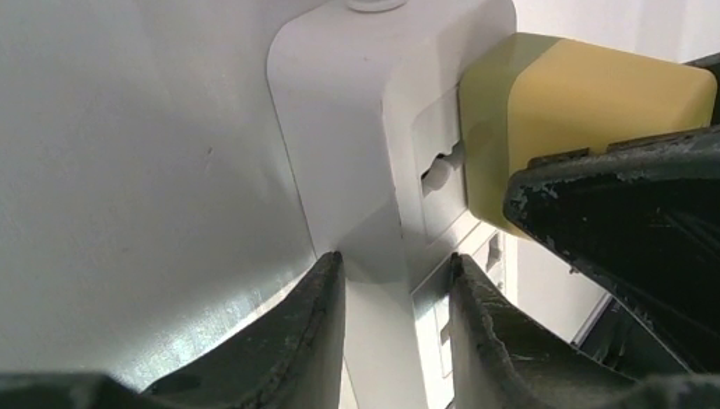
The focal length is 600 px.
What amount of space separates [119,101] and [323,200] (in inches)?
1.88

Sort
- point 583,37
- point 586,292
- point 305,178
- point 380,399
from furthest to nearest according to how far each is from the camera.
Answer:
point 586,292 → point 583,37 → point 380,399 → point 305,178

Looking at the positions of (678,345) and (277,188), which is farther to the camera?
(277,188)

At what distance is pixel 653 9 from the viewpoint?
293 millimetres

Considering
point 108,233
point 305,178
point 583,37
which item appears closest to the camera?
point 108,233

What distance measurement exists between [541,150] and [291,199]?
0.191 feet

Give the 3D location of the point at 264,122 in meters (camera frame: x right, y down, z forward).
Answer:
(-0.020, -0.017, 0.128)

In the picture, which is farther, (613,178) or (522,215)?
(522,215)

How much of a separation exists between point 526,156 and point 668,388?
0.090 metres

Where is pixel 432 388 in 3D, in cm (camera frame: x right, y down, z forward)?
(1.9, 4.8, 15.6)

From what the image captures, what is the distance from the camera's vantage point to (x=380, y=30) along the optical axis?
115mm

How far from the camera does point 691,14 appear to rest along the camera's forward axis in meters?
0.351

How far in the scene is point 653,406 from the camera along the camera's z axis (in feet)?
0.108

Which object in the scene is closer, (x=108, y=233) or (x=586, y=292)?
(x=108, y=233)

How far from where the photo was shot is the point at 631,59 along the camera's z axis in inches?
4.35

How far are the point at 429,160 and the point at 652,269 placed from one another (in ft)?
0.154

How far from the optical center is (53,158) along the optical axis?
0.321 feet

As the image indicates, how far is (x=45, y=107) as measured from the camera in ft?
0.310

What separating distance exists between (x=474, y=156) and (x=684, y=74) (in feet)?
0.144

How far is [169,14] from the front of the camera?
0.104 metres

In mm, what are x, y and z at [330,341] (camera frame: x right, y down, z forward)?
(-5, 24, 109)

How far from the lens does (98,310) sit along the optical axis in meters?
0.113
